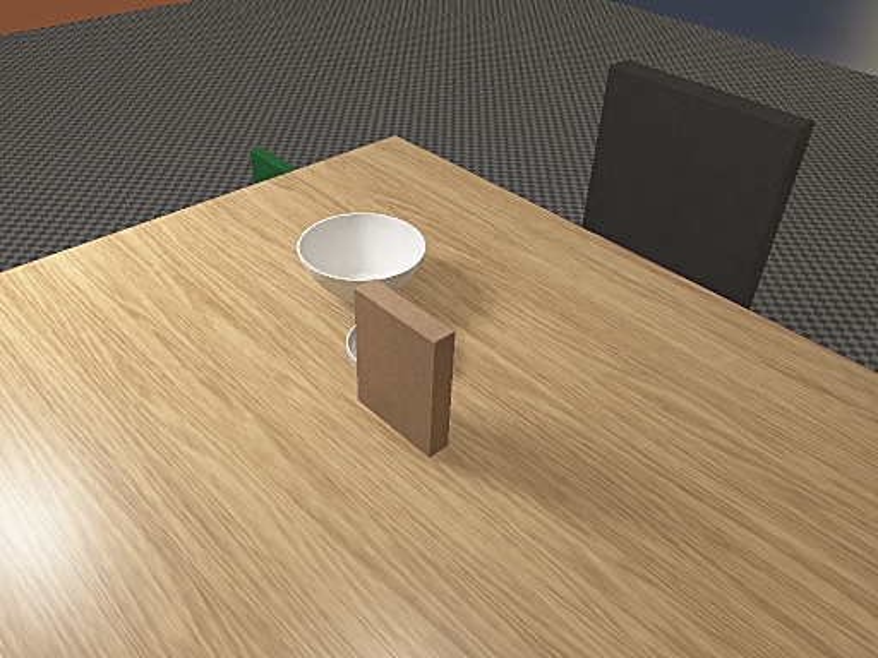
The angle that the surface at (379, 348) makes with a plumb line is 0°.
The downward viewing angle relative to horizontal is 38°.
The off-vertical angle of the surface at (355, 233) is 30°.
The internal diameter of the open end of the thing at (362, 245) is 6.0 inches.
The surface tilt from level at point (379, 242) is 56°.
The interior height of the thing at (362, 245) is 2.5 inches.
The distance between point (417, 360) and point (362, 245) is 13.7 inches.
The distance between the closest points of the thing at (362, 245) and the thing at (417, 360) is 4.5 inches.
